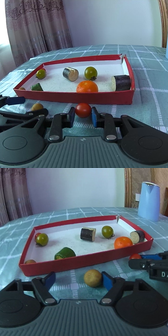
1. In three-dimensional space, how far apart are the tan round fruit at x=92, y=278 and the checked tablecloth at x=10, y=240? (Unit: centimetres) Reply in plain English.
My estimate is 35.2 centimetres.
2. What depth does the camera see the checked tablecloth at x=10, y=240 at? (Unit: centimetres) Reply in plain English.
The checked tablecloth at x=10, y=240 sits about 29.8 centimetres away.
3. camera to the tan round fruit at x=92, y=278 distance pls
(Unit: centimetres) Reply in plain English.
Looks like 14.3 centimetres.
